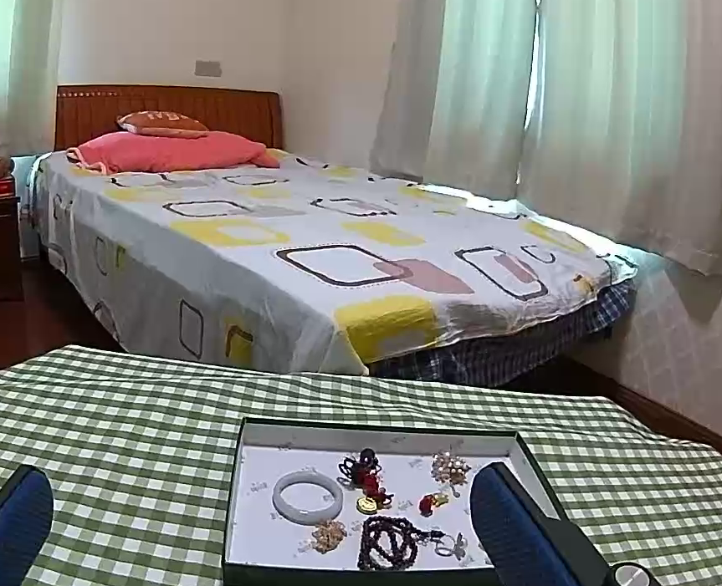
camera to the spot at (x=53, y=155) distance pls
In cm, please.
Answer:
Maybe 201.9 cm.
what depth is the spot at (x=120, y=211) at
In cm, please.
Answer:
It's roughly 131.6 cm from the lens.
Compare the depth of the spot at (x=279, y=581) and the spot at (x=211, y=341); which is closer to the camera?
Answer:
The spot at (x=279, y=581) sits closer.
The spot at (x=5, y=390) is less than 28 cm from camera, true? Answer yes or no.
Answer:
No
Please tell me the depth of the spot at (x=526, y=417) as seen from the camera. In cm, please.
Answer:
73.5 cm from the camera.
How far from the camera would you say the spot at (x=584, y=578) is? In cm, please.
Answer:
That's 7.4 cm.
